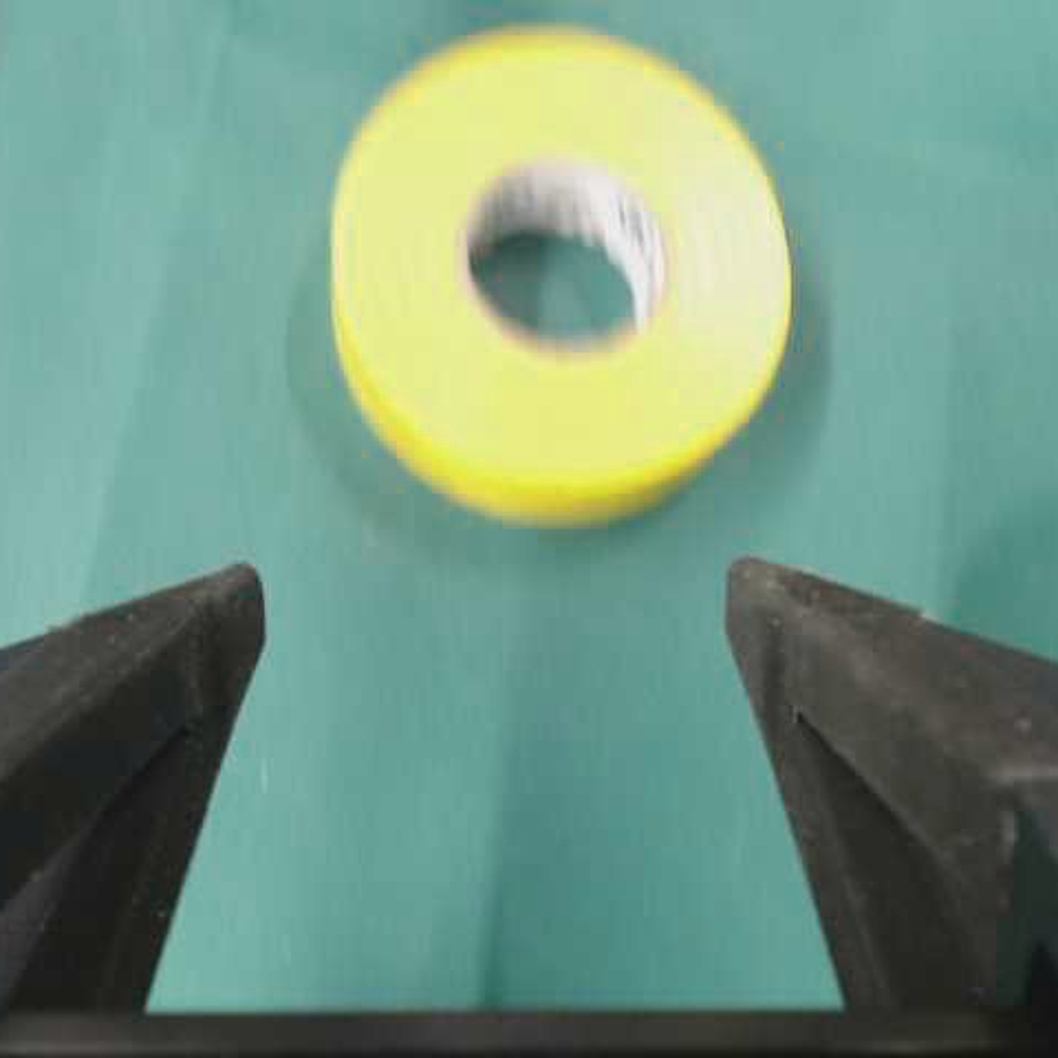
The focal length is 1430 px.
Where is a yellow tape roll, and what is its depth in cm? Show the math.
Position in the image: (525, 131)
Edge pixels: (333, 276), (790, 276)
Apparent span = 790 − 333 = 457 px
Physical span ≈ 7.3 cm
Distance = focal length × physical span ÷ apparent span = 1430 × 7.3 ÷ 457 = 22.8 cm
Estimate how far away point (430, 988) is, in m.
0.214
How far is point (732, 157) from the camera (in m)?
0.236
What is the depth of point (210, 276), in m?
0.242
